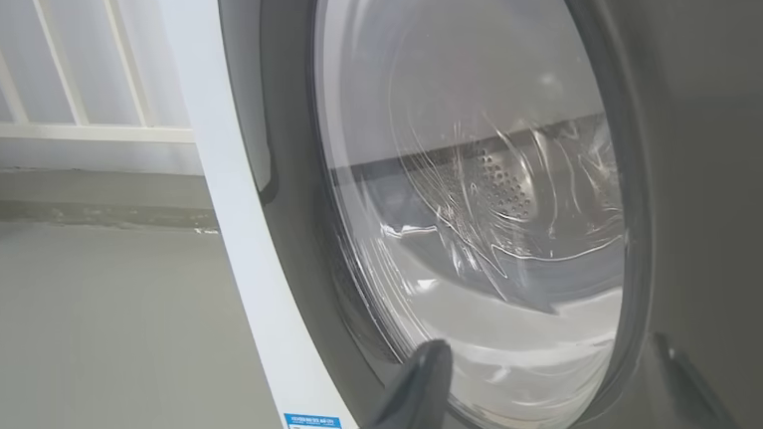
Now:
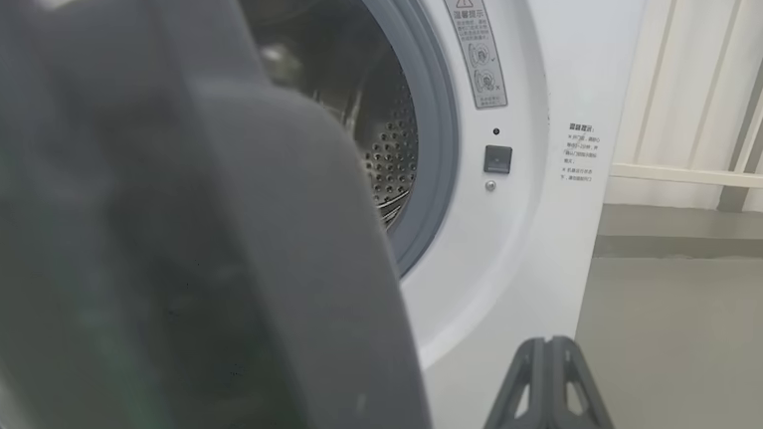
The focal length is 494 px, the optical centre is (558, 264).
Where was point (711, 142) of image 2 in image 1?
out of view
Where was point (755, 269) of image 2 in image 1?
out of view
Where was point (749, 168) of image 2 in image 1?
out of view
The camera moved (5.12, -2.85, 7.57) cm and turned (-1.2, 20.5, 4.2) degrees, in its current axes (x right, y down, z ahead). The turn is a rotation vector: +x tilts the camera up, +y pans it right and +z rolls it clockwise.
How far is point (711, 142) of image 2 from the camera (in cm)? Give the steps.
In image 1: out of view, so can't triangulate
Estimated depth ≈ 142.8 cm
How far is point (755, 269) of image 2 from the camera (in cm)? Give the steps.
In image 1: out of view, so can't triangulate
Estimated depth ≈ 138.7 cm
